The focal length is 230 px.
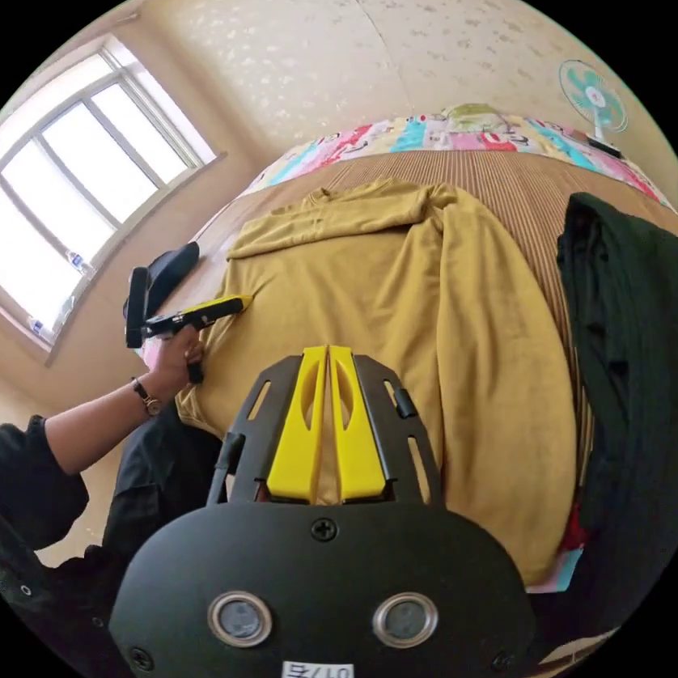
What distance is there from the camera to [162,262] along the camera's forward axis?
731mm

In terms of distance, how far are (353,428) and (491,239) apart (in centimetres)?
34.1

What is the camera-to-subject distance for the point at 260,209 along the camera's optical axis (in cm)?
76.6

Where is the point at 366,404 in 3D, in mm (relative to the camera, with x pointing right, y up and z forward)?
(11, -25, 86)

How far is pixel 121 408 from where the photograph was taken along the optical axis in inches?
9.65

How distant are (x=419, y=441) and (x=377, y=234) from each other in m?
0.384

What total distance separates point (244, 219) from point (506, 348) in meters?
0.917

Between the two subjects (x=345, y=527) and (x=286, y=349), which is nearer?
(x=345, y=527)

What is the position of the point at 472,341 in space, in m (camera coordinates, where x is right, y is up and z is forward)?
(0.146, 0.000, 0.225)

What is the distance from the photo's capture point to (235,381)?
0.314 meters

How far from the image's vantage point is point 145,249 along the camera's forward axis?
1.105 m

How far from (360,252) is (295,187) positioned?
61.9 centimetres

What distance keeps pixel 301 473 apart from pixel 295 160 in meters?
1.557

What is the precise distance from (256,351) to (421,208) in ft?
1.187

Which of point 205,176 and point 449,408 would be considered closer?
point 449,408

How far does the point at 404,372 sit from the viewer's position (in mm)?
226

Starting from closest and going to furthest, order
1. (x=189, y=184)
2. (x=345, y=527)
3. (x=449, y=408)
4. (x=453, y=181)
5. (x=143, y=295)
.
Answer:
(x=345, y=527) → (x=449, y=408) → (x=143, y=295) → (x=453, y=181) → (x=189, y=184)

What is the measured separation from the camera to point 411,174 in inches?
20.00

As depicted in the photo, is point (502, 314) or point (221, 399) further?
point (221, 399)

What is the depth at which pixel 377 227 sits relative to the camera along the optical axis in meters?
0.370

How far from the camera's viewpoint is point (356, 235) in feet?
1.311

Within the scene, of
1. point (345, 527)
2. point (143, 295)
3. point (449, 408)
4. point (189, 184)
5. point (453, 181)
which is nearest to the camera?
point (345, 527)

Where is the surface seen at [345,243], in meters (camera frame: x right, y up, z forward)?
(0.013, 0.175, 0.398)
